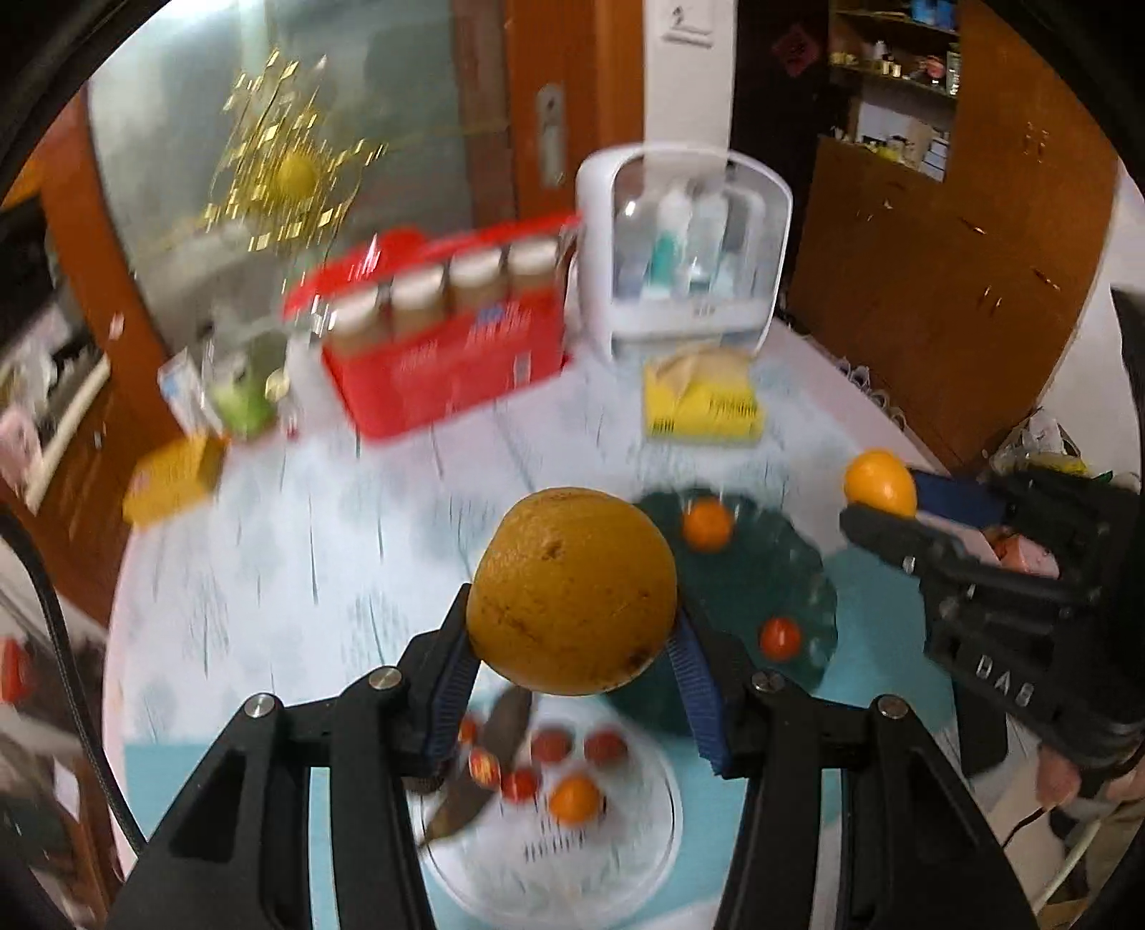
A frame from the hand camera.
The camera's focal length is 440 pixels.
Is the claim 'the tomato located at (x=781, y=637) is nearer the camera than the large yellow-orange fruit located at (x=570, y=608)' true? Answer: no
If someone wrongly assumed the tomato located at (x=781, y=637) and the large yellow-orange fruit located at (x=570, y=608) were equally far from the camera, would they overestimate or underestimate how big the large yellow-orange fruit located at (x=570, y=608) is compared with the tomato located at (x=781, y=637)? Answer: overestimate
After the wrist spins the camera half a turn around its viewing axis, where would the tomato located at (x=781, y=637) be relative to the large yellow-orange fruit located at (x=570, y=608): left or right? Answer: left
Going straight to the tomato located at (x=781, y=637) from the large yellow-orange fruit located at (x=570, y=608), does the wrist move toward the image's left or right side? Answer: right
